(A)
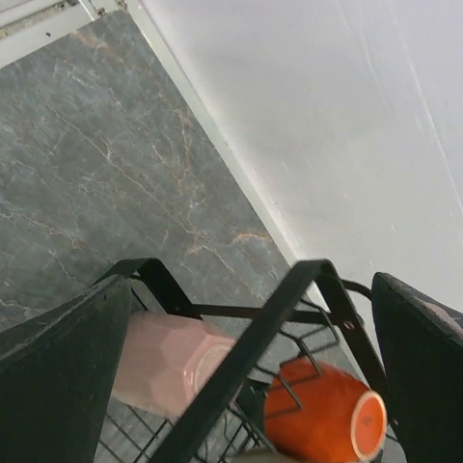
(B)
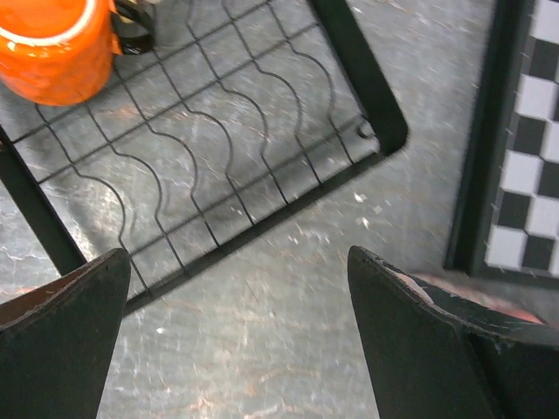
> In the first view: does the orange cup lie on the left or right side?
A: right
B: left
A
